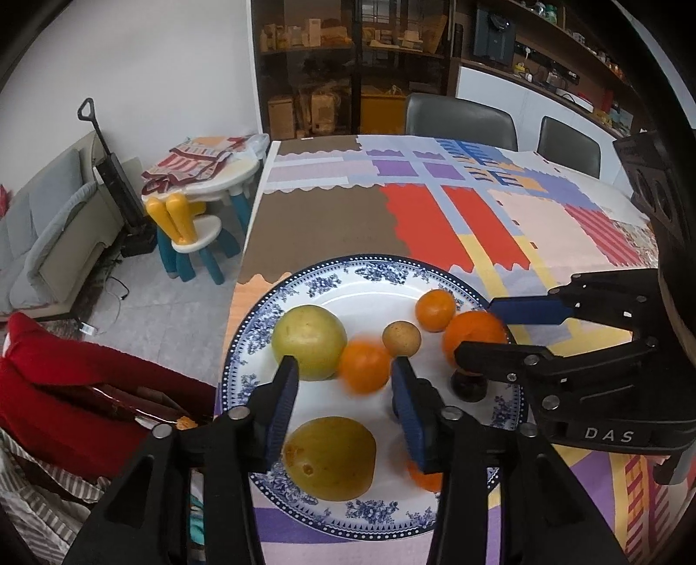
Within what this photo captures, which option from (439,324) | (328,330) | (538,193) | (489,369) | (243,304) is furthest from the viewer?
(538,193)

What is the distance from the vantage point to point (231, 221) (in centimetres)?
126.2

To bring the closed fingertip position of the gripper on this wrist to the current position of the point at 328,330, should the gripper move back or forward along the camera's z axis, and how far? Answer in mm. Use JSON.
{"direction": "forward", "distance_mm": 26}

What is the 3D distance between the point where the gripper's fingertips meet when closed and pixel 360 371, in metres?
0.024

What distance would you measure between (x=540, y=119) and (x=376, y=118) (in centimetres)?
85.6

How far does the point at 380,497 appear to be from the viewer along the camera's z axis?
4.75 inches

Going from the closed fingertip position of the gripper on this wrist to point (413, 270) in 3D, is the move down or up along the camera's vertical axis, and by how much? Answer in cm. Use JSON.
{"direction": "up", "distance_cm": 5.6}

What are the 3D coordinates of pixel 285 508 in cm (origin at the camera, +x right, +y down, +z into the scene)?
(-3.3, 11.7, 11.0)

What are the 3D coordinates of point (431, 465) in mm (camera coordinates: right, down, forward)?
(25, 49, 63)

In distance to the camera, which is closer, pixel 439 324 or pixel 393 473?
pixel 393 473

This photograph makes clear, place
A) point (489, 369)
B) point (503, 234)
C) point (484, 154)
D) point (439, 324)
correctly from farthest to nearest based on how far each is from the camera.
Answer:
point (484, 154) → point (503, 234) → point (439, 324) → point (489, 369)

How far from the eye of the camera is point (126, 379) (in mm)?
214

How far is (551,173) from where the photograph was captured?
1.594 feet

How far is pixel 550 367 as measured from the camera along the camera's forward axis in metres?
0.082

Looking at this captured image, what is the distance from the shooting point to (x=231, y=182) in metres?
0.912

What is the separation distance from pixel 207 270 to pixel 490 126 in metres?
1.360

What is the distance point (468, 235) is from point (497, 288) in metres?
0.082

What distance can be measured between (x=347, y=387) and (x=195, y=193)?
1050 mm

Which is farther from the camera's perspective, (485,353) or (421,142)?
(421,142)

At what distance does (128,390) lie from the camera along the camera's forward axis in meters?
0.209

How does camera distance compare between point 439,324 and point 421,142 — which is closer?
point 439,324

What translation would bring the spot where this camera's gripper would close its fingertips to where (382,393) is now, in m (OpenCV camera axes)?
(0.025, 0.030, 0.037)

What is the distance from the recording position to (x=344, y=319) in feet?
0.673

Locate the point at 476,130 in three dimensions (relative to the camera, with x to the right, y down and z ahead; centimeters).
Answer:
(35.3, -44.3, 55.1)

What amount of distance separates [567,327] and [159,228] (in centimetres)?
140.1

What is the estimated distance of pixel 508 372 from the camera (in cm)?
10.3

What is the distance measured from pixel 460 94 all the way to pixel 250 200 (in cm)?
102.7
